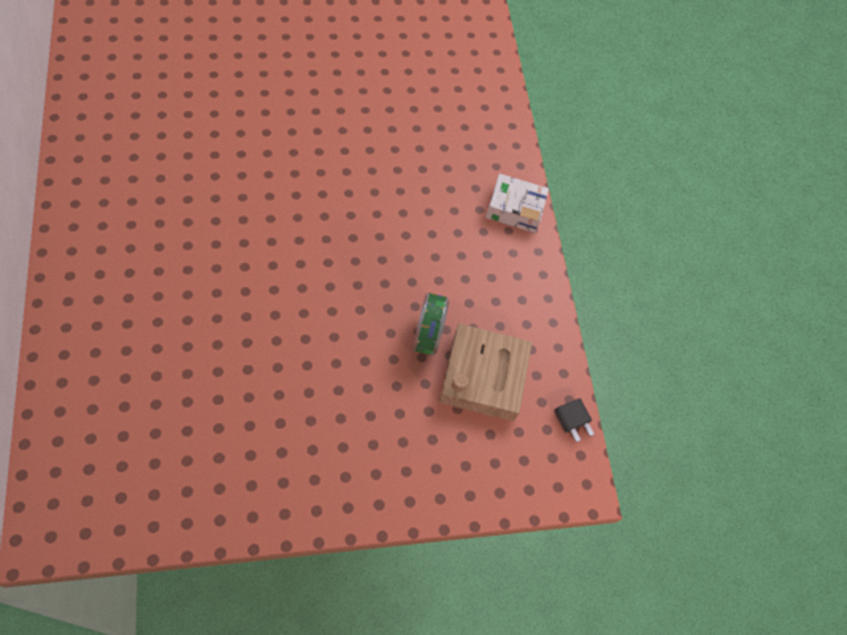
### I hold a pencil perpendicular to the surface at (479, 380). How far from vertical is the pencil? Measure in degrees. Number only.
0

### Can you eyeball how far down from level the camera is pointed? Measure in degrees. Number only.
64

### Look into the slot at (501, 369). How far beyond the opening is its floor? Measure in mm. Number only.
8

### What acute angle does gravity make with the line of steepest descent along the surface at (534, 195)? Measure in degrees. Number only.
90

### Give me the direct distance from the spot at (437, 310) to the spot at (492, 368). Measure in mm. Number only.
115

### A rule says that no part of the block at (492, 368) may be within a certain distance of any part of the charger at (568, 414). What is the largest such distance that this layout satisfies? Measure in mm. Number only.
51

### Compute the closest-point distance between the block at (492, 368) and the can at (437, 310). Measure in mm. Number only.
20

